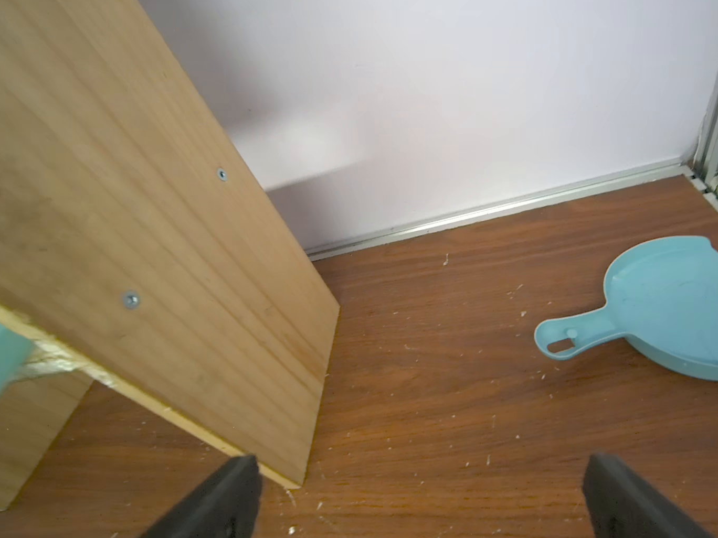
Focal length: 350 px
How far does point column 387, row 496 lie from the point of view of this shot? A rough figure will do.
0.29 m
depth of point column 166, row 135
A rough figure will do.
0.26 m
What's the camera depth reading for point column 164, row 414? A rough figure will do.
0.23 m
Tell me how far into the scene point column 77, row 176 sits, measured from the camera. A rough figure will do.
0.21 m
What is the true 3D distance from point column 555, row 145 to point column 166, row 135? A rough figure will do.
0.42 m
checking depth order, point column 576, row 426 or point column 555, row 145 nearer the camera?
point column 576, row 426
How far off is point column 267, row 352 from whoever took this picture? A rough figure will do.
0.32 m
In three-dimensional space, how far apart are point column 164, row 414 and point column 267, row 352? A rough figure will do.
0.10 m
